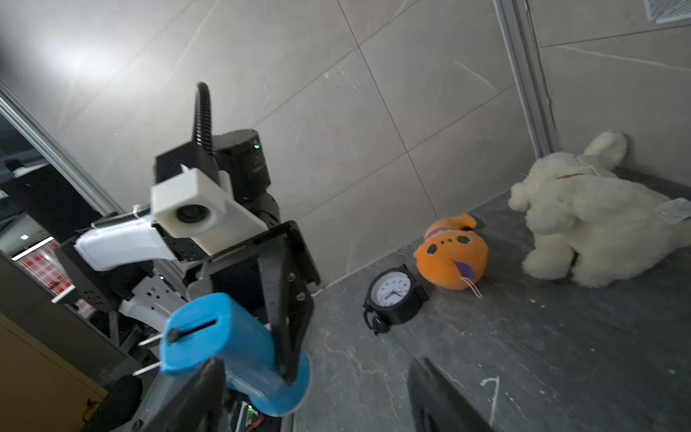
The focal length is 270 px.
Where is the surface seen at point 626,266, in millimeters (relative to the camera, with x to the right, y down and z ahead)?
(358, 60, 380)

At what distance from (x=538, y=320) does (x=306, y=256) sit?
372 mm

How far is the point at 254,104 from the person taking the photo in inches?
23.93

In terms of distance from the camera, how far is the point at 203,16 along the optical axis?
0.528 metres

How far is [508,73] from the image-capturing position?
2.055ft

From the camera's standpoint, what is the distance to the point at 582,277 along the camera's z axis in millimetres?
405

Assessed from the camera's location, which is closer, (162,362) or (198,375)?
(198,375)

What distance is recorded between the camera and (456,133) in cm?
67.2

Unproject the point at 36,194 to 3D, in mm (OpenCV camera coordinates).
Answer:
(-824, -52, 631)

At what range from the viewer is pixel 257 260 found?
20.0cm

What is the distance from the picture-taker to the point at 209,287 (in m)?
0.186

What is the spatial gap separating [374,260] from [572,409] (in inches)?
20.33

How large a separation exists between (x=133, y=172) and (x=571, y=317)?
913mm

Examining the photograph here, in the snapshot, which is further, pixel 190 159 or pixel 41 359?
pixel 41 359

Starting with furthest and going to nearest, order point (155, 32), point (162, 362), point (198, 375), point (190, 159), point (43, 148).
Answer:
point (43, 148), point (155, 32), point (190, 159), point (162, 362), point (198, 375)

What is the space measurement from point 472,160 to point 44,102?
40.70 inches

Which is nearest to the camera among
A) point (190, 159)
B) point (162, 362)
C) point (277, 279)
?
point (162, 362)

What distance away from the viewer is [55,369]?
1.664 m

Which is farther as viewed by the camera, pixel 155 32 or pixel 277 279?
pixel 155 32

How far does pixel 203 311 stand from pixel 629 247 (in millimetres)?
482

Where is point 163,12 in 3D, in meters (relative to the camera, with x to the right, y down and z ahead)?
(-0.379, -0.394, 0.518)

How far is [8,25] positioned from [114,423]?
4.009 feet

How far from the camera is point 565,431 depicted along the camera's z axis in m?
0.309
